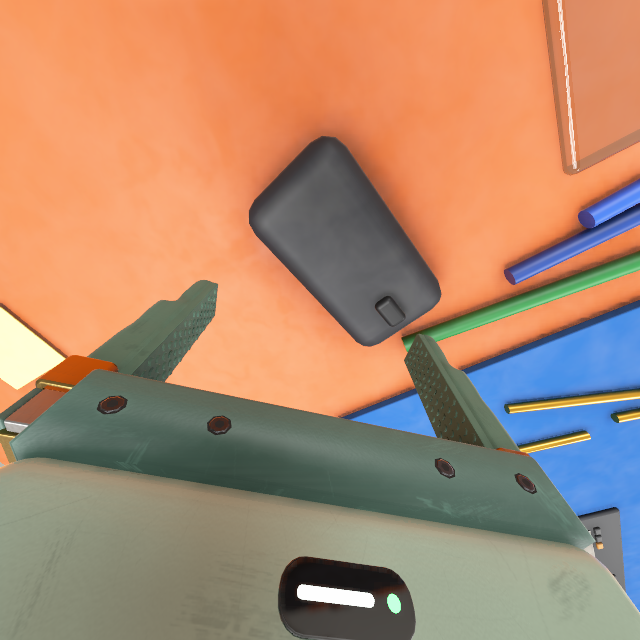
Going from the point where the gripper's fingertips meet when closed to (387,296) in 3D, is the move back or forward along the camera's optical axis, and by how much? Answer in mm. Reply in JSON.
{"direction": "forward", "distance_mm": 87}

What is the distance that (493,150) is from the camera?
22.6 cm

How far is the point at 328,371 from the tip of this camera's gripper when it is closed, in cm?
19.4

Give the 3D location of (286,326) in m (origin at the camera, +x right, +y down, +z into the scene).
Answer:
(-0.037, 0.007, 0.306)

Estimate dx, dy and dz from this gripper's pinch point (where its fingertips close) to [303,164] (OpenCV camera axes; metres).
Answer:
(-0.011, -0.116, 0.047)

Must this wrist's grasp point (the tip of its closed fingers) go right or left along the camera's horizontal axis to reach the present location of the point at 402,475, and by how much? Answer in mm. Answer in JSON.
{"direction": "right", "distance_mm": 19}

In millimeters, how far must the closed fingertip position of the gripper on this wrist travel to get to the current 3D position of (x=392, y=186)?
160

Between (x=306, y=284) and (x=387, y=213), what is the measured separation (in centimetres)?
8.9

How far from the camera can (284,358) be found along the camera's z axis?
327 millimetres

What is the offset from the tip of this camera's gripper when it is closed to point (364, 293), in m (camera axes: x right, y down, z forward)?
(0.041, -0.026, 0.091)

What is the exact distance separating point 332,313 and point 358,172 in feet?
0.392

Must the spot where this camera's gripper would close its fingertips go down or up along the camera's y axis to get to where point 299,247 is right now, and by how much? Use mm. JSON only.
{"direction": "up", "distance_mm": 62}

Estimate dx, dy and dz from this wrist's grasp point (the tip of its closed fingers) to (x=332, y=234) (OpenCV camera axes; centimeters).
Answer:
(1.1, -7.1, 6.6)

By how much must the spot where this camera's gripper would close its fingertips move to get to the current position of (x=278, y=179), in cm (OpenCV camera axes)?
(-3.0, -11.0, 5.6)

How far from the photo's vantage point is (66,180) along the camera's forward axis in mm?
236

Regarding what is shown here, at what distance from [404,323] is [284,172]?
166mm

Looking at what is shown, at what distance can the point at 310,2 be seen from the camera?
18.5 cm

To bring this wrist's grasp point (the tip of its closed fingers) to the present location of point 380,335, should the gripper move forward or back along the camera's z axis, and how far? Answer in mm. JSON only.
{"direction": "forward", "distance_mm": 113}

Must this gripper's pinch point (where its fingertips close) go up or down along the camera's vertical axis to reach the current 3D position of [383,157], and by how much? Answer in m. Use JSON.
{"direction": "up", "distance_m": 0.138}

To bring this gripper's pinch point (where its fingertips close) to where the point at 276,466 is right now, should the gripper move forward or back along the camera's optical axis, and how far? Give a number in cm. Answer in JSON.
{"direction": "back", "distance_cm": 10.1}
